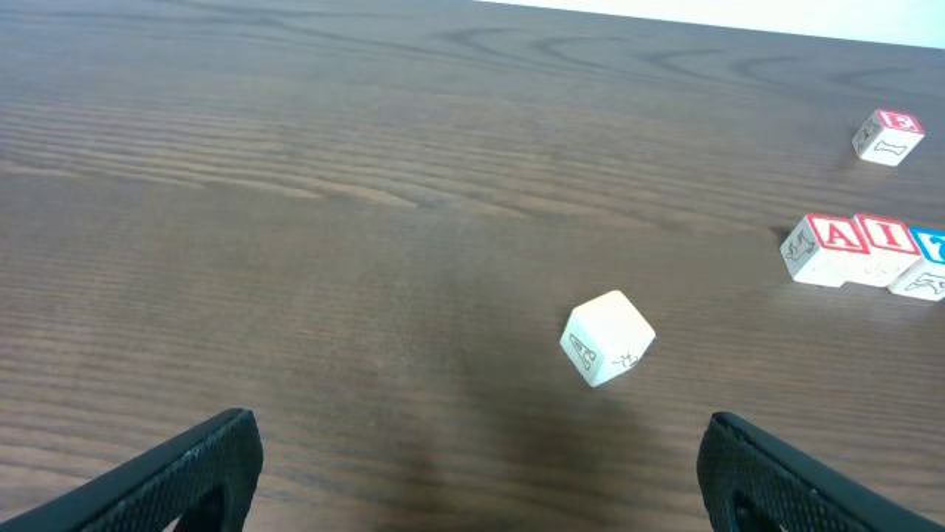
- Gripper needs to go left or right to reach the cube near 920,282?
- Right
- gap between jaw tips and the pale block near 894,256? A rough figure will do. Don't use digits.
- Twelve inches
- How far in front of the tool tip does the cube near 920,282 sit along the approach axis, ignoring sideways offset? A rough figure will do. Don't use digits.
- Seven inches
